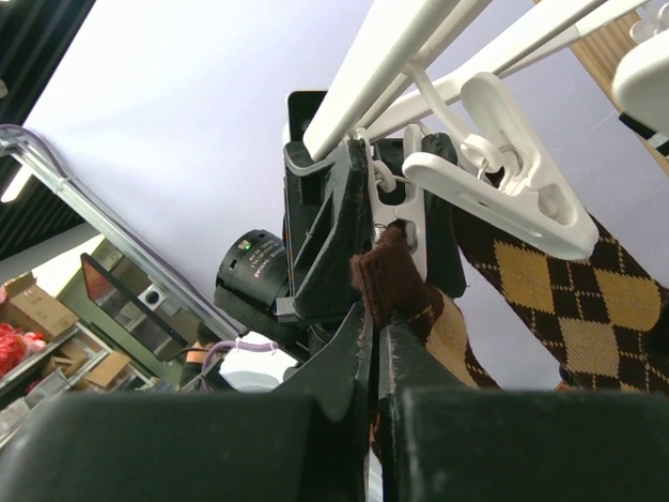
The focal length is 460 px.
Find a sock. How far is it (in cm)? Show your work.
Position in the image: (611, 323)
Opposite edges: (572, 377), (656, 282)
Apparent size = √((656 - 572)² + (377 - 282)²) = 127 px
Real size ≈ 5.0 cm
Depth = focal length · real size / apparent size = 460 · 5.0 / 127 = 18.1 cm
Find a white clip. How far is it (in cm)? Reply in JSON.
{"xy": [532, 207], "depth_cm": 11.5}
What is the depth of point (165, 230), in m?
0.83
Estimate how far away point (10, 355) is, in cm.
358.2
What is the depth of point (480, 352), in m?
0.83
